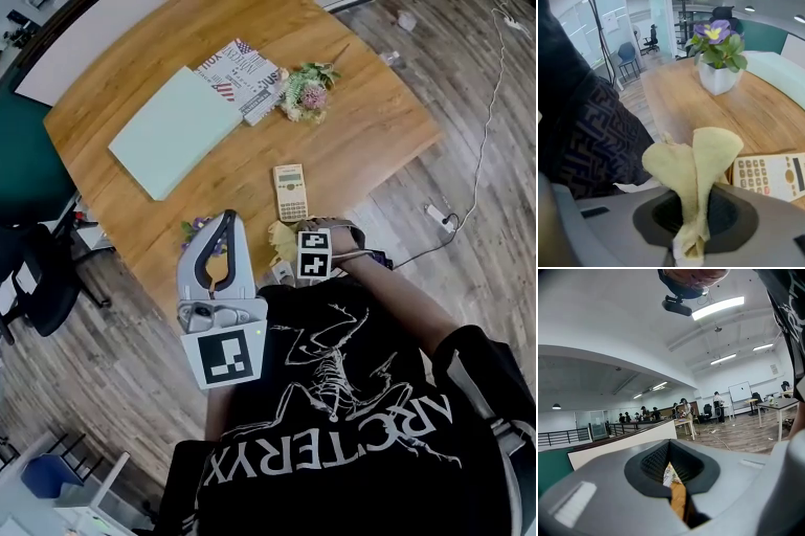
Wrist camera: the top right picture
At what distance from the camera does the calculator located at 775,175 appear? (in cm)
about 8 cm

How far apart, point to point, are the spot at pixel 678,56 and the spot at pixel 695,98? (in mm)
about 2894 mm

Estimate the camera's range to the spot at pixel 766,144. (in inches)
about 4 in

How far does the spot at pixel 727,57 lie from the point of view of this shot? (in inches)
about 5 in

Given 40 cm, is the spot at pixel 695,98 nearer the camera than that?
yes

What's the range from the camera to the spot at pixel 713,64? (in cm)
about 16 cm

